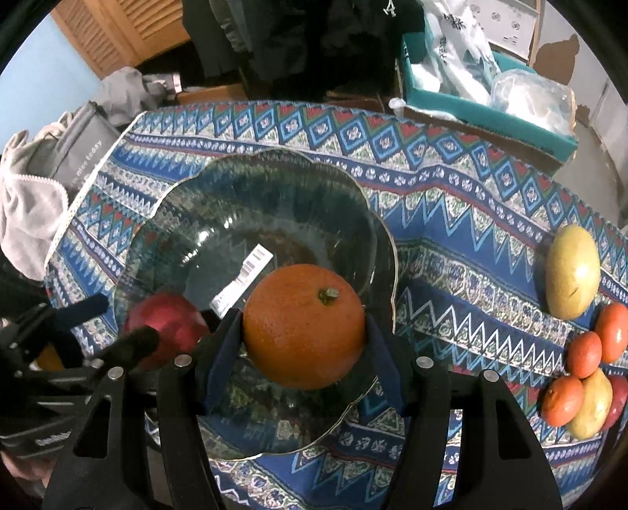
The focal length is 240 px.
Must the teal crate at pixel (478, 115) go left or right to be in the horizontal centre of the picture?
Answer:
left
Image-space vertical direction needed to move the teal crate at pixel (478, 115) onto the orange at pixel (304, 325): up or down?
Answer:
down
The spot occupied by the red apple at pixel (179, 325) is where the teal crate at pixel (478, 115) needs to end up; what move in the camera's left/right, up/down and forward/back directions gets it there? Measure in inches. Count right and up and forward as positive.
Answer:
(-13.8, -10.2, -3.8)
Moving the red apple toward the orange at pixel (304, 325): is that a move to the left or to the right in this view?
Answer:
right
